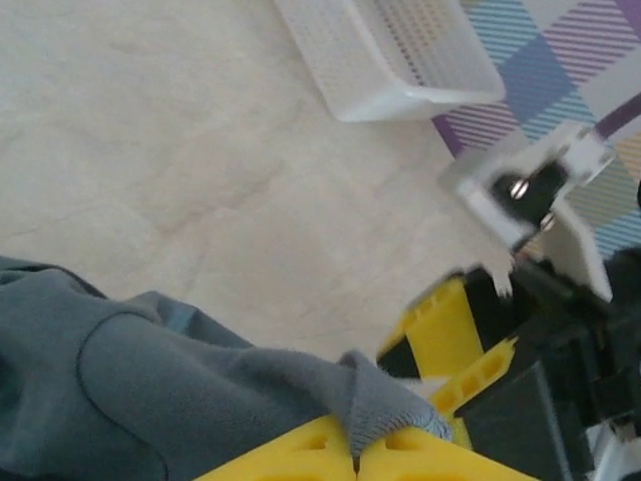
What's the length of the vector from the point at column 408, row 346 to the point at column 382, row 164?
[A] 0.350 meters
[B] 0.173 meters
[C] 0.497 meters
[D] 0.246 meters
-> A
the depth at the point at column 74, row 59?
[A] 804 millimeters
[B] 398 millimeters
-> B
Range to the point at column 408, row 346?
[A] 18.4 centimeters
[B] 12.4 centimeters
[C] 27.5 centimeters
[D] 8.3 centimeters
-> C
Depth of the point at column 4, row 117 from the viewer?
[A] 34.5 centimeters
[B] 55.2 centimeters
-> A
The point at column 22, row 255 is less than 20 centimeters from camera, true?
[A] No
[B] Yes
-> A
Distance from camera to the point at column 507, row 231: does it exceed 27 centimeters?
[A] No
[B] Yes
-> A
